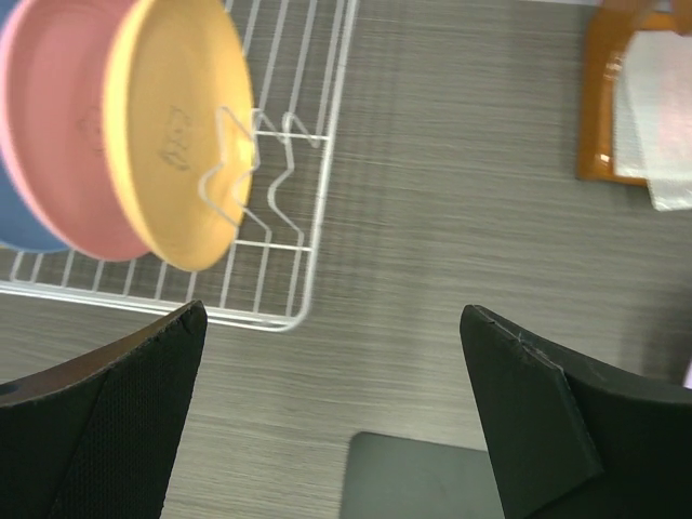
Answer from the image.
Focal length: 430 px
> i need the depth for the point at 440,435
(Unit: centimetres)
35.4 cm
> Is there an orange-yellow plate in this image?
yes
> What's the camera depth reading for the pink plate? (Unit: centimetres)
27.2 cm
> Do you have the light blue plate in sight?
yes
